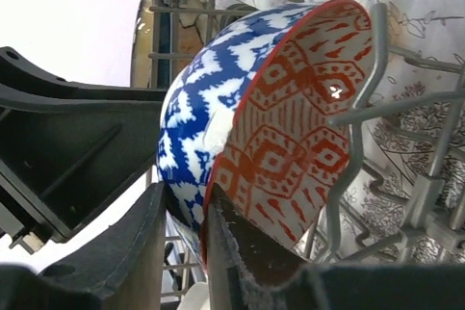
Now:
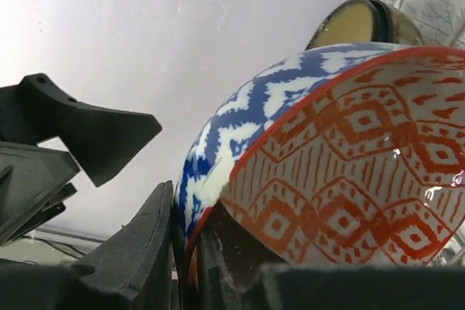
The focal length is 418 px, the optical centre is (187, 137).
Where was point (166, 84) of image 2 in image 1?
hidden
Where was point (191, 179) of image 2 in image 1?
moved
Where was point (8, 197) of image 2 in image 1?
moved
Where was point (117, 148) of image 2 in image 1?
moved
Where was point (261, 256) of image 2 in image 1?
on the gripper
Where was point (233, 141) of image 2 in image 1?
moved
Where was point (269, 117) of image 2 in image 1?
moved
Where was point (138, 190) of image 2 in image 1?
hidden
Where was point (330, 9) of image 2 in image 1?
hidden
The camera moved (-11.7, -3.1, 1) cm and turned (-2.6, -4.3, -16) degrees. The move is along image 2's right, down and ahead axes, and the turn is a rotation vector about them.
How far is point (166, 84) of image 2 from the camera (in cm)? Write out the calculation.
Same point in image 1: hidden, so can't triangulate
Estimated depth ≈ 68.9 cm
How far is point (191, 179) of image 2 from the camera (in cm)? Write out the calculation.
Same point in image 1: it moved, so can't triangulate
Estimated depth ≈ 10.8 cm
